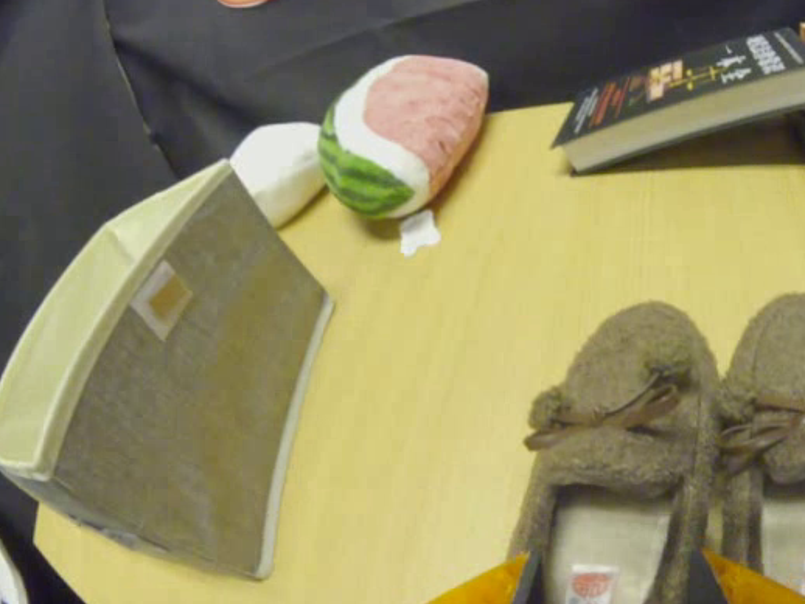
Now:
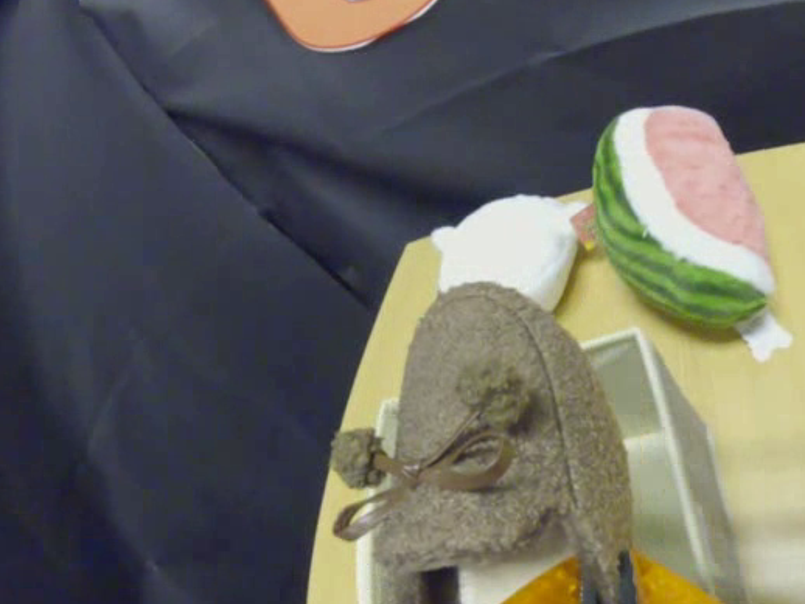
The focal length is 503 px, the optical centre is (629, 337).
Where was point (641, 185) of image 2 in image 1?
[350, 100]
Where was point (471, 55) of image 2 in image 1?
[331, 16]
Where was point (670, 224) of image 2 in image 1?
[350, 125]
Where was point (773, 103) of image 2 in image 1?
[569, 71]
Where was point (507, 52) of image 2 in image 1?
[356, 15]
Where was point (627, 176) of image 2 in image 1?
[348, 95]
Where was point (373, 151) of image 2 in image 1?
[247, 93]
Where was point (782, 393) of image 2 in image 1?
[398, 283]
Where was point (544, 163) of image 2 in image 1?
hidden
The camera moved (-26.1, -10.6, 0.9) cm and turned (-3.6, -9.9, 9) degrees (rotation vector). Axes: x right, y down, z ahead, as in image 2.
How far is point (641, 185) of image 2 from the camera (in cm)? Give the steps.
In image 1: (350, 100)
Lens distortion: too large to triangulate
Depth: about 40.6 cm
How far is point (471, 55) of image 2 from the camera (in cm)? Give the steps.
In image 1: (331, 16)
Lens distortion: too large to triangulate
Depth: about 56.9 cm
